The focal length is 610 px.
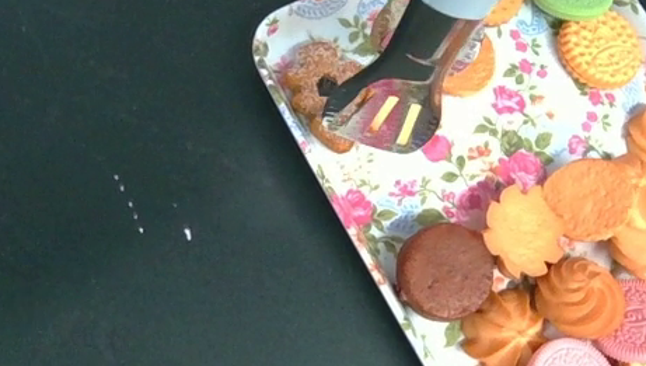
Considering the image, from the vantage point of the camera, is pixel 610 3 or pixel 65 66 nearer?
pixel 65 66

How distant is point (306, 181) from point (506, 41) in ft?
0.448

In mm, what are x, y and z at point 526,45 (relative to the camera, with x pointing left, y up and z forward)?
(-111, 75, 330)

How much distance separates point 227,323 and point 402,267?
8.1 cm

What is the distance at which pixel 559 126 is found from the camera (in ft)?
1.052

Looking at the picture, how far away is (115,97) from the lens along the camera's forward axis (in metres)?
0.285

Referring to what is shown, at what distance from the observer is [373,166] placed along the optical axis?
0.970 feet

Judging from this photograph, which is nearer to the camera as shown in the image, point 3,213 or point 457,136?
point 3,213

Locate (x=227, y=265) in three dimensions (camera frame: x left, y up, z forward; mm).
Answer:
(43, -37, 275)

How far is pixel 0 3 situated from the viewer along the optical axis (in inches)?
11.25

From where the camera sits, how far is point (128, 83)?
0.942ft

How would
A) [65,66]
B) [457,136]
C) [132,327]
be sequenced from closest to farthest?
[132,327] < [65,66] < [457,136]

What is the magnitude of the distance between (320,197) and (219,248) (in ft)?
0.174

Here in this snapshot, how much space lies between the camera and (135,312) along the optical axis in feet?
0.862

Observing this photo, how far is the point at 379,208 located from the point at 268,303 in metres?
0.068

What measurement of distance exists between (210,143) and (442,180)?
0.113 m

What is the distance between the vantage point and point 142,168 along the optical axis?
0.279m

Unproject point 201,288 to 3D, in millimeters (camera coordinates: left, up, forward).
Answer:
(54, -46, 271)

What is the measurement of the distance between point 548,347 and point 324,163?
0.131m

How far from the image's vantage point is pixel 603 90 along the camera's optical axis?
0.333 metres

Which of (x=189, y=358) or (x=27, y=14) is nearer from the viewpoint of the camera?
(x=189, y=358)

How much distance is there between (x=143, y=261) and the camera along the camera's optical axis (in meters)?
0.269

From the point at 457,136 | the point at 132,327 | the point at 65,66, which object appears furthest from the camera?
the point at 457,136
